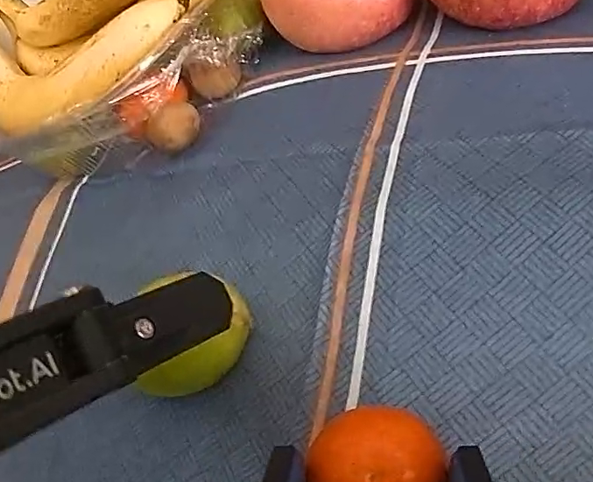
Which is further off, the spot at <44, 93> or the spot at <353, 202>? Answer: The spot at <44, 93>
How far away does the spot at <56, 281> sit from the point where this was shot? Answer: Roughly 269 mm
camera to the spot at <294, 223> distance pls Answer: Roughly 200 mm
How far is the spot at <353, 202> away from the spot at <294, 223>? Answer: Roughly 24 mm
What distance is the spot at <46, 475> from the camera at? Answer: Roughly 203 mm
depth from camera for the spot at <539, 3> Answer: Roughly 186 mm
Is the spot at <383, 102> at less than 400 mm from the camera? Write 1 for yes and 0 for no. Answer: 1
